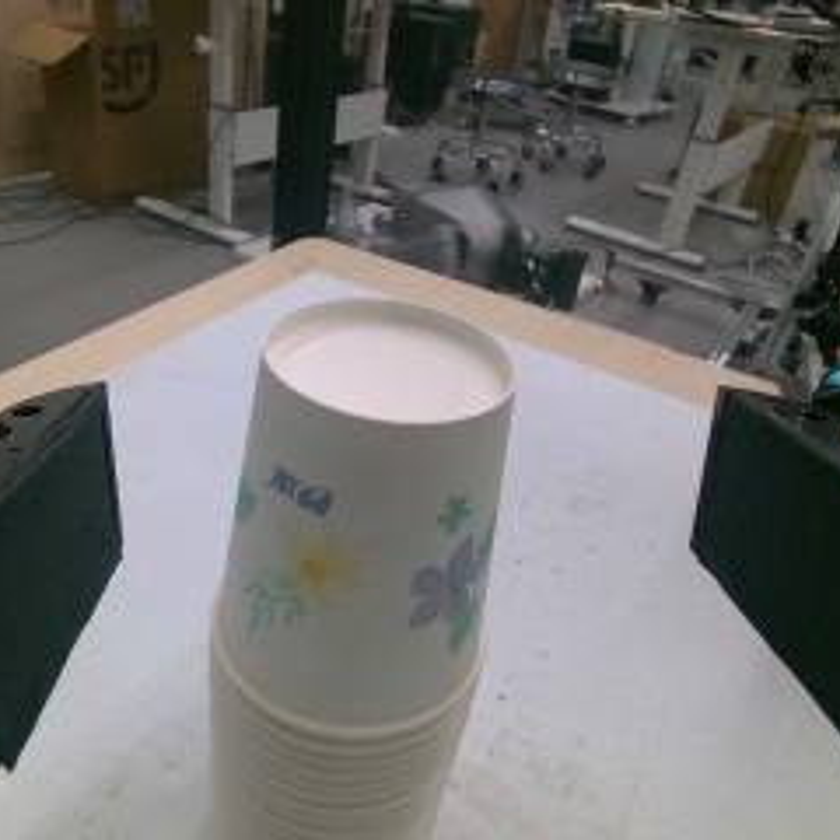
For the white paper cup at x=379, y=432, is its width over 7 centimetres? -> No.
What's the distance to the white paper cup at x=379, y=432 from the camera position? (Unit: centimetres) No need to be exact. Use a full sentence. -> From the viewpoint of this photo, the white paper cup at x=379, y=432 is 14 centimetres away.
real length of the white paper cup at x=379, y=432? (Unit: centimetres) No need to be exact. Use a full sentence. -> In the real world, the longest dimension of the white paper cup at x=379, y=432 is about 10 centimetres.
